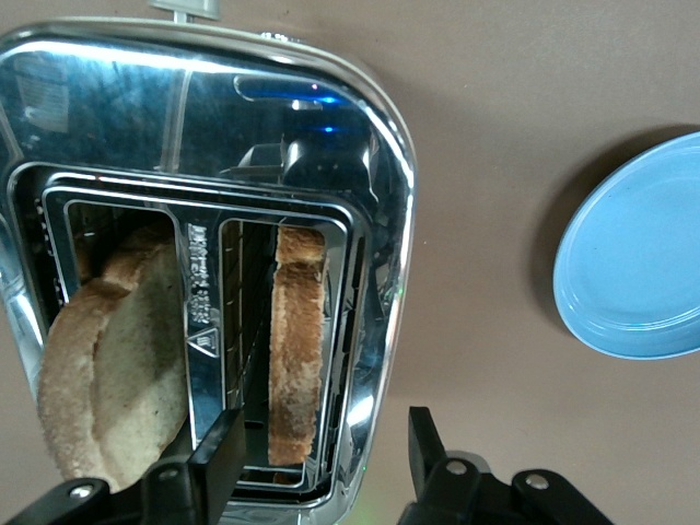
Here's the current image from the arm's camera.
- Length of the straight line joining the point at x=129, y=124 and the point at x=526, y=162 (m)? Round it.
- 0.27 m
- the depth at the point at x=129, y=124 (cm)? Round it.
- Its depth is about 13 cm.
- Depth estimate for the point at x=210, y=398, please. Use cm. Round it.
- Looks like 18 cm.
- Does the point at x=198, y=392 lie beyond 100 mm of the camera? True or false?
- true
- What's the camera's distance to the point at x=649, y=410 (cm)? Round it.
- It's about 43 cm away.
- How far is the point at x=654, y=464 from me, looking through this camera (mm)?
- That's 471 mm.
